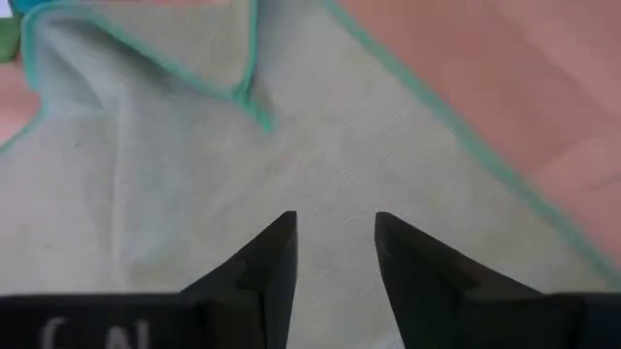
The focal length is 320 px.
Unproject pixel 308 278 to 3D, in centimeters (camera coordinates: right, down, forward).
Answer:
(-0.1, 5.2, 15.7)

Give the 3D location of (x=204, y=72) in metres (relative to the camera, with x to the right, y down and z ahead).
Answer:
(-0.068, -0.066, 0.203)

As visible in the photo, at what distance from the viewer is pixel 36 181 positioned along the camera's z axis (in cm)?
24.4

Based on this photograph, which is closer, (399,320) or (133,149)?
(399,320)

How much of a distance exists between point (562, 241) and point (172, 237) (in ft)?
0.643

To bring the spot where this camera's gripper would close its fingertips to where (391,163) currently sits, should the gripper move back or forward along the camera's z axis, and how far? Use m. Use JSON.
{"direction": "forward", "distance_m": 0.045}

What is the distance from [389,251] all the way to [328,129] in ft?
0.301

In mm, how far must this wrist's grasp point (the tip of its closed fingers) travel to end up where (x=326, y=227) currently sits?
50

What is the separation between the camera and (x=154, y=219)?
197 mm

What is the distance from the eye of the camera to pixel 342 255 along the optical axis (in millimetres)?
154

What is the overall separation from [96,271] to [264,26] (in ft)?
0.633

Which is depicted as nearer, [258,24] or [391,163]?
[391,163]

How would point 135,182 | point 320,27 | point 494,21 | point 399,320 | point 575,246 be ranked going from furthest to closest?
1. point 135,182
2. point 320,27
3. point 494,21
4. point 575,246
5. point 399,320

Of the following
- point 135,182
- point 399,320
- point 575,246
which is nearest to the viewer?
point 399,320

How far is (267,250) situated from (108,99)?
8.64 inches

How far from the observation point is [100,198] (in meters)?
0.217

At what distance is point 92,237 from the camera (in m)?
0.212

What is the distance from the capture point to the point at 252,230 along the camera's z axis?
6.78 inches

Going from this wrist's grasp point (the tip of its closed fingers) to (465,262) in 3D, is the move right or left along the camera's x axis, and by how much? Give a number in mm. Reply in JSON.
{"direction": "right", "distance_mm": 24}

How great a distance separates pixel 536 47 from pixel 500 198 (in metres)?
0.072

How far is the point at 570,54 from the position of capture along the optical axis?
13.7 cm

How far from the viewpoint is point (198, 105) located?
0.663 ft

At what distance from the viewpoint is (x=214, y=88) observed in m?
0.199

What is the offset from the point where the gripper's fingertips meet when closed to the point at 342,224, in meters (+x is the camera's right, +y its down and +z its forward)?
(0.005, 0.006, 0.047)

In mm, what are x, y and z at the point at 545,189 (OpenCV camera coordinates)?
(99, 6, 131)

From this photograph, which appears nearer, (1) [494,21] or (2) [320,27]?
(1) [494,21]

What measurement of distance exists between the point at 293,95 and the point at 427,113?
73mm
